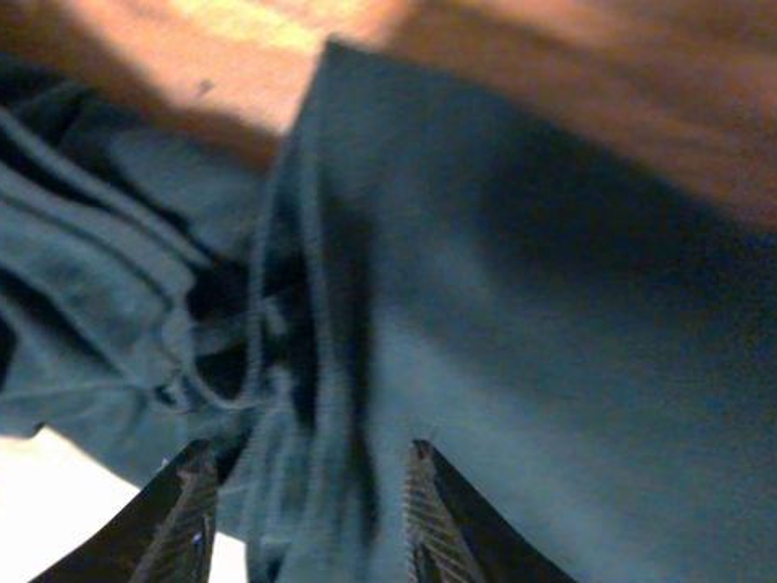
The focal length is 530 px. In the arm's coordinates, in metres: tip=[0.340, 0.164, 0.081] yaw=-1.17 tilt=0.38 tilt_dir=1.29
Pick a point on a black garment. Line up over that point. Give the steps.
Black garment: pixel (488, 298)
Going straight down, the gripper lands at: (380, 362)
Gap right in the picture: about 0.030 m
Gap up in the picture: about 0.022 m
Picture right, in the arm's axes = (cos(yaw), sin(yaw)) = (cos(-1.17), sin(-1.17)) = (0.390, -0.921)
Picture up, in the arm's axes = (-sin(yaw), cos(yaw)) = (0.921, 0.390)
Move = gap right * picture right + gap up * picture up = 0.030 * (0.390, -0.921) + 0.022 * (0.921, 0.390) = (0.032, -0.019) m
Target = tip + move = (0.340, 0.164) + (0.032, -0.019) = (0.372, 0.145) m
Distance to move = sqrt(0.032^2 + (-0.019)^2) = 0.037 m
Lined up to begin with (within 0.02 m)? 0.037 >= 0.02, so no
